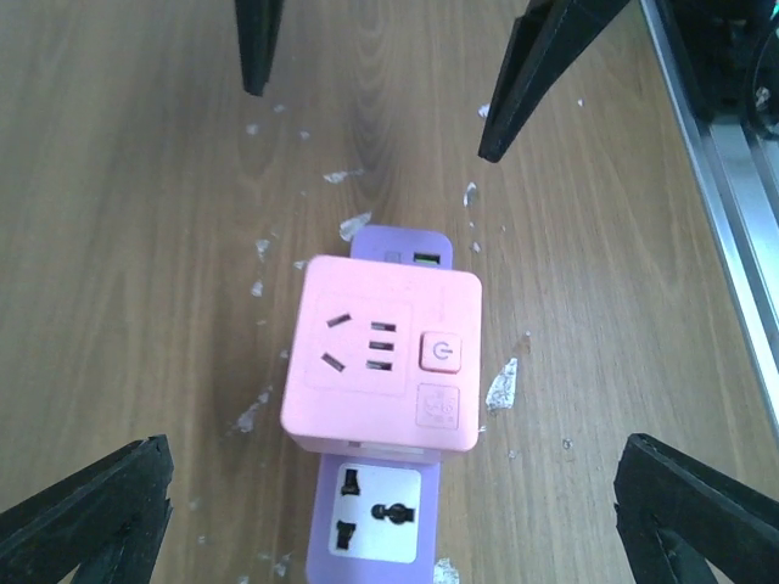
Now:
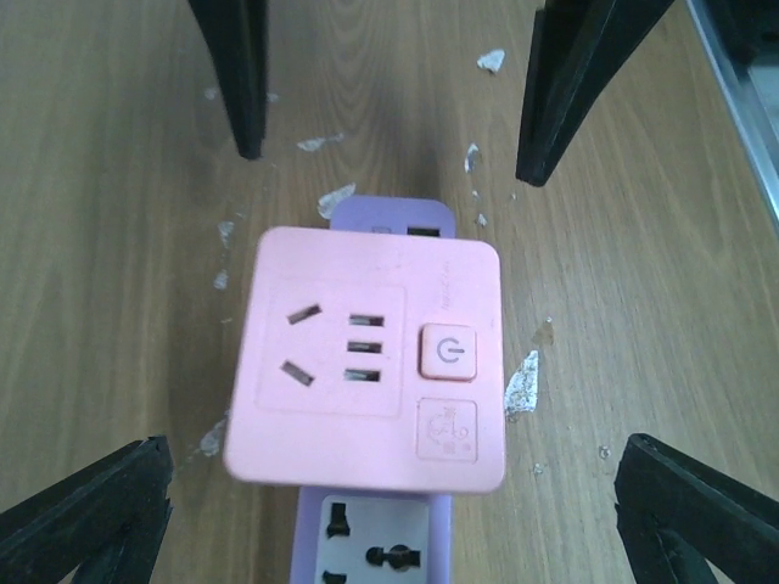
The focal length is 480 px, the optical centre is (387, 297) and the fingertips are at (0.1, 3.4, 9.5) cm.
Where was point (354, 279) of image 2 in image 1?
[375, 296]
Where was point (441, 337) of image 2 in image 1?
[436, 341]
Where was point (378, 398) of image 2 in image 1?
[390, 382]
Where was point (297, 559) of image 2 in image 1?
[317, 511]
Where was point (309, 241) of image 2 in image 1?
[343, 267]
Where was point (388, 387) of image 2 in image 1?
[397, 375]
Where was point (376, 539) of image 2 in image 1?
[380, 498]
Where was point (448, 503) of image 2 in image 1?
[437, 475]
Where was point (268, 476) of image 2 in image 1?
[310, 432]
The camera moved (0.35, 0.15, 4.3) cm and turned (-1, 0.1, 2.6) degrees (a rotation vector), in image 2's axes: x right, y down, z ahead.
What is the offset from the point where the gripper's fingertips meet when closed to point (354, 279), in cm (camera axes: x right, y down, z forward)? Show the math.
Same point in image 1: (375, 296)
Lens distortion: small
Corrected for the turn = (375, 296) rotated by (1, -0.1, -2.6) degrees = (374, 288)
Disparity in x = 374 - 354 = 20 px
Pixels from centre = 374 - 387 = -13 px
Depth = (focal length × move right - pixels from centre × move ahead) / disparity = (480 × 0.35 - (-13) × 4.3) / 20 = (168 - (-55.9)) / 20 = 223.9 / 20 = 11.2 cm
Right of the camera = (x - centre x) × depth / focal length = (354 - 387) × 11.2 / 480 = -0.8 cm
Down from the camera = (y - centre y) × depth / focal length = (279 - 297) × 11.2 / 480 = -0.4 cm
From the fingertips = (right, down, depth) - fingertips = (-0.8, -0.4, 11.2) - (0.1, 3.4, 9.5) = (-0.9, -3.8, 1.7) cm
Between the fingers? no
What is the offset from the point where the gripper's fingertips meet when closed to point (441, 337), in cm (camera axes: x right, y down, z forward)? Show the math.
Same point in image 1: (436, 341)
Lens distortion: small
Corrected for the turn = (436, 341) rotated by (1, -0.1, -2.6) degrees = (437, 330)
Disparity in y = 330 - 337 = -7 px, too small to triangulate
Depth ≈ 10.6 cm
Right of the camera = (x - centre x) × depth / focal length = (441 - 387) × 10.6 / 480 = 1.2 cm
Down from the camera = (y - centre y) × depth / focal length = (337 - 297) × 10.6 / 480 = 0.9 cm
From the fingertips = (right, down, depth) - fingertips = (1.2, 0.9, 10.6) - (0.1, 3.4, 9.5) = (1.1, -2.5, 1.1) cm
Between the fingers? no
